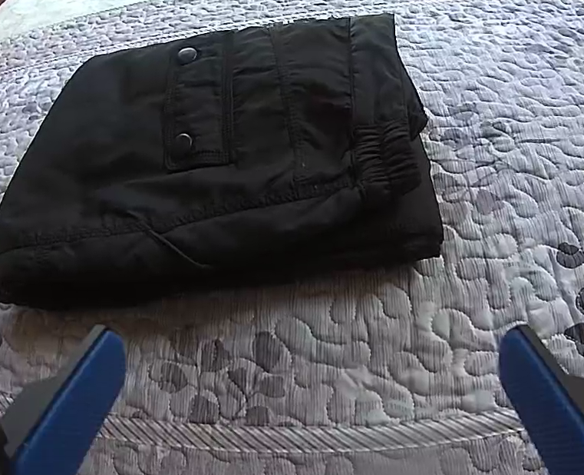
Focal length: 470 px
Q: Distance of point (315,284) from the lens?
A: Approx. 31.3 cm
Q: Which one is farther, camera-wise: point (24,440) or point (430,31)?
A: Point (430,31)
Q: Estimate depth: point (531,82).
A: Approx. 39.3 cm
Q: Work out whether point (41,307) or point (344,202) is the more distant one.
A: Point (41,307)
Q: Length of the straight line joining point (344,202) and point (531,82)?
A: Approx. 26.4 cm
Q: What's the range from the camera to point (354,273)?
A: Approx. 31.1 cm
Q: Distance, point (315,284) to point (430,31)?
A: Approx. 34.7 cm
